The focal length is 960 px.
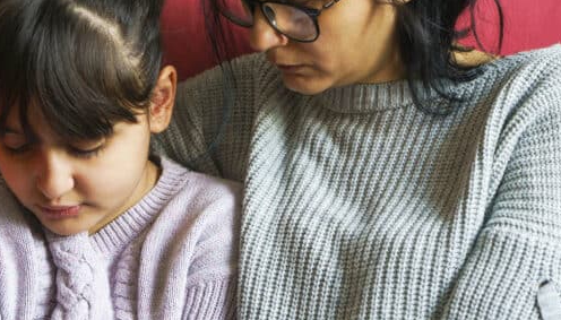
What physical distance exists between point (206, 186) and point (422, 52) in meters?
0.32

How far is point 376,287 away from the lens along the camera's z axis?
112cm

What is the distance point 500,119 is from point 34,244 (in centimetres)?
58

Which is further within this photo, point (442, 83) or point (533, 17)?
point (533, 17)

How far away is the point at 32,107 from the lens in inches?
40.4

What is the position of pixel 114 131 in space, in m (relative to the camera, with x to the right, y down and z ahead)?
(-0.19, -0.03, 1.08)

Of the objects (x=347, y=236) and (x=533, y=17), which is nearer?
(x=347, y=236)

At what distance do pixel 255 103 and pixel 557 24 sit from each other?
45 centimetres

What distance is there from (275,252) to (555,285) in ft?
1.10

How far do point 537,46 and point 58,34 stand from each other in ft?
2.34

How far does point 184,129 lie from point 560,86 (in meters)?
0.51

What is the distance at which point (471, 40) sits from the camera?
1.42 metres

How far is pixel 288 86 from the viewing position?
3.87ft

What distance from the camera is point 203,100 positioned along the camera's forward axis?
1345 mm

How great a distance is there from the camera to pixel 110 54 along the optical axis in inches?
42.2

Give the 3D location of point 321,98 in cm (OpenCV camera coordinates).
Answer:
(5, -8, 127)

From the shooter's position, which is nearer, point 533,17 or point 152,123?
point 152,123

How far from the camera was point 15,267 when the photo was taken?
1.18 metres

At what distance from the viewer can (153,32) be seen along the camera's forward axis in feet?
3.78

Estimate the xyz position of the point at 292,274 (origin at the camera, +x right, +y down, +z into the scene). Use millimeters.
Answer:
(14, 140, 1189)

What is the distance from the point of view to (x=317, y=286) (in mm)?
1173
